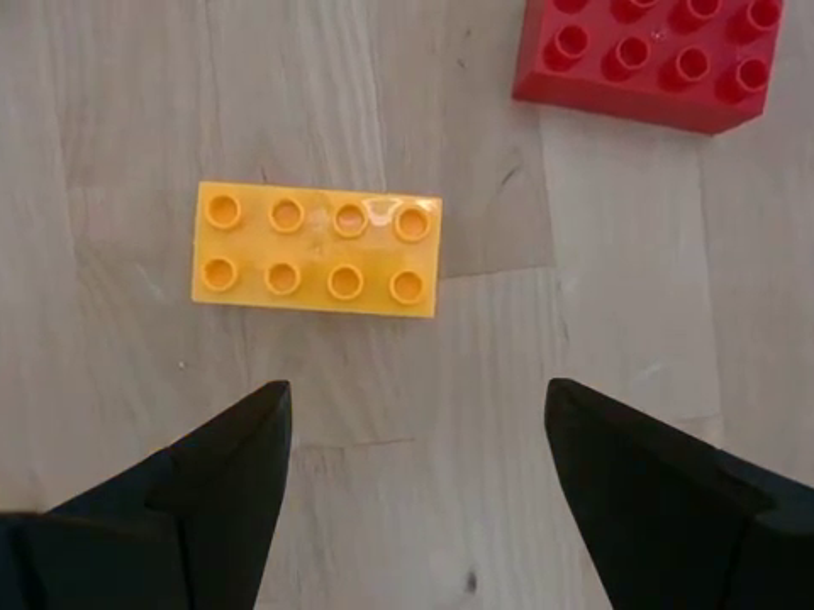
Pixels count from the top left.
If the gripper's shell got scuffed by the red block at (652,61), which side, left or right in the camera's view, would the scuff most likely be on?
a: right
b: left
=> a
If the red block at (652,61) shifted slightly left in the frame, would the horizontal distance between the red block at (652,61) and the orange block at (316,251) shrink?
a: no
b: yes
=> b
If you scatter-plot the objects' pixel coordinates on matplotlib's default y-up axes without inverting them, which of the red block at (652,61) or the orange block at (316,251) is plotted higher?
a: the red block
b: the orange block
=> b
